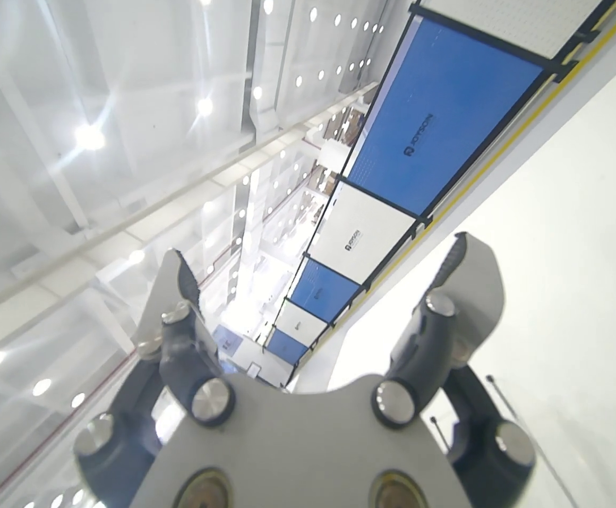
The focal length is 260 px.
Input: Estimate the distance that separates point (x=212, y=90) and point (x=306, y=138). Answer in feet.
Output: approx. 15.4 ft
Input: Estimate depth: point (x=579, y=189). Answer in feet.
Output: approx. 0.8 ft
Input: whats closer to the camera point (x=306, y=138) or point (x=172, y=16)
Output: point (x=172, y=16)
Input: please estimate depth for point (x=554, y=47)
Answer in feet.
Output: approx. 3.9 ft
